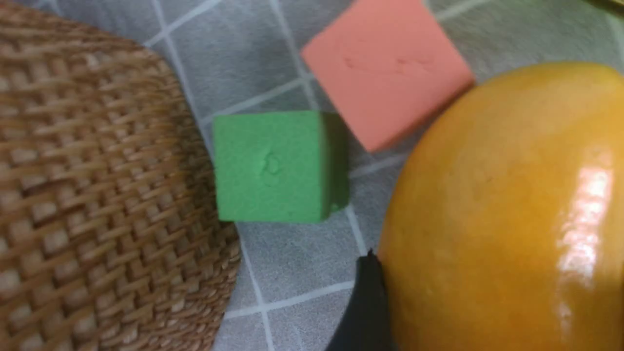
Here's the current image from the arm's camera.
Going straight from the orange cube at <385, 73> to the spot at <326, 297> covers 92 mm.
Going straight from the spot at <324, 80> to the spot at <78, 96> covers 78 mm.
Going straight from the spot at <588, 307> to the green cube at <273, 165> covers 88 mm.
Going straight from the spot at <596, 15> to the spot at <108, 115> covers 154 mm.
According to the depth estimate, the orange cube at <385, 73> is 115 mm from the camera.
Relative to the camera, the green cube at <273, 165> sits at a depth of 135 mm.
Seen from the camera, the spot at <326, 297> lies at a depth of 170 mm.
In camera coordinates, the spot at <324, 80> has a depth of 121 mm.
